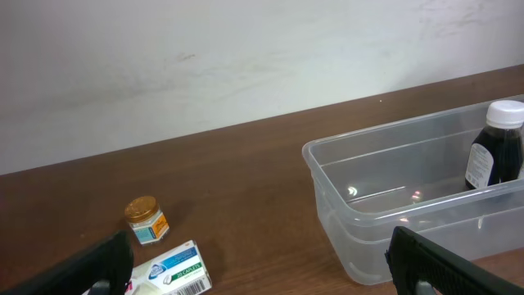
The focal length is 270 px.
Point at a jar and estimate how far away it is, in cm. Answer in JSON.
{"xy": [142, 212], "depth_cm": 31.5}
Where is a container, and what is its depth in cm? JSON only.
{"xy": [388, 168], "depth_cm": 33.5}
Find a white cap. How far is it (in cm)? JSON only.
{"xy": [504, 117], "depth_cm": 26.9}
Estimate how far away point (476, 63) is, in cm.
67.1
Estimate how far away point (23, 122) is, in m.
0.533
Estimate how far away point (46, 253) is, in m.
0.348
